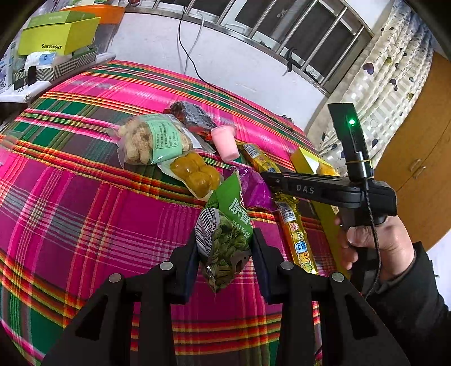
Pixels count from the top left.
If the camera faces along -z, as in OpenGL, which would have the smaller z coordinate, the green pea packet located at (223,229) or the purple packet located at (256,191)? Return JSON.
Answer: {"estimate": "the purple packet"}
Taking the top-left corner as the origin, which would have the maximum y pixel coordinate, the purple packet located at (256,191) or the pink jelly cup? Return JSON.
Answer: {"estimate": "the purple packet"}
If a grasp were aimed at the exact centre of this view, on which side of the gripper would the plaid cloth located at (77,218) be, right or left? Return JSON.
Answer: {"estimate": "left"}
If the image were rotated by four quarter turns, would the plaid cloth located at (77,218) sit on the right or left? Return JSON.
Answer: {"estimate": "left"}
